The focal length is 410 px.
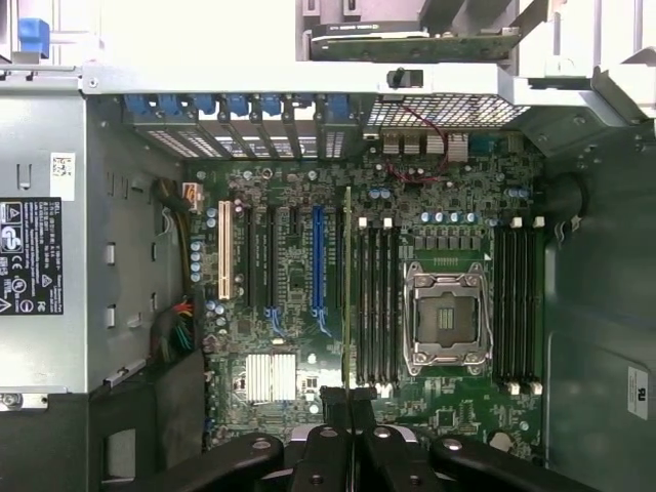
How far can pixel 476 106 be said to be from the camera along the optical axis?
27.6cm

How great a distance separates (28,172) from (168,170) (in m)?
0.120

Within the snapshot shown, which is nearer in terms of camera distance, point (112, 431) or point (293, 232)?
point (112, 431)

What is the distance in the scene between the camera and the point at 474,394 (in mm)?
366

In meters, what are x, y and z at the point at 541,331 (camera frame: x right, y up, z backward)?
(0.196, -0.074, -0.366)

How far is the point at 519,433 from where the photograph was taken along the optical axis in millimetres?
368

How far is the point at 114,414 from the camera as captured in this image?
0.750 ft

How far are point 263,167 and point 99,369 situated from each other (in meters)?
0.209

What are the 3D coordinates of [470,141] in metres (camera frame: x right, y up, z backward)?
(0.124, 0.094, -0.348)

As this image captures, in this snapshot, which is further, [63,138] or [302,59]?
[302,59]

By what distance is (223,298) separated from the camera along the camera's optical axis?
0.354 metres

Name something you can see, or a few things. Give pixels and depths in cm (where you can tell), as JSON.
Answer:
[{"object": "processor socket", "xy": [441, 318], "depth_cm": 36.2}, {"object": "ram", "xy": [346, 287]}]

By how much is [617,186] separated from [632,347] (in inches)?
4.22

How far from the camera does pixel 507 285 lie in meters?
0.363

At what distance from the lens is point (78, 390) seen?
0.720 feet

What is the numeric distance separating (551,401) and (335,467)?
1.138ft

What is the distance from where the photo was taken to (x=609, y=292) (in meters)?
0.279

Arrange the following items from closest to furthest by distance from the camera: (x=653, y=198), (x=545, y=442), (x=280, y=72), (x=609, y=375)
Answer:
(x=280, y=72)
(x=653, y=198)
(x=609, y=375)
(x=545, y=442)
